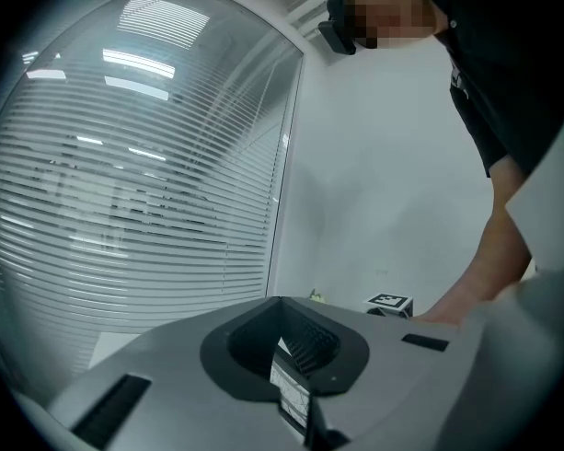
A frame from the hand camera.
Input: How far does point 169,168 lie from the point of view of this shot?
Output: Approx. 12.0 inches.
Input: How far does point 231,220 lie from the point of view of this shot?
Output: Approx. 17.6 inches.
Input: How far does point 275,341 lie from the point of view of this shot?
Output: Approx. 3.4 inches.
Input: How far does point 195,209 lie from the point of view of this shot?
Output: Approx. 14.7 inches.
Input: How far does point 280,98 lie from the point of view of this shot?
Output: Approx. 21.3 inches.
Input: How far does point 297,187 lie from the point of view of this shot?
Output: Approx. 24.0 inches.
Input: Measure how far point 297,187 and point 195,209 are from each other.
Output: Approx. 16.6 inches.
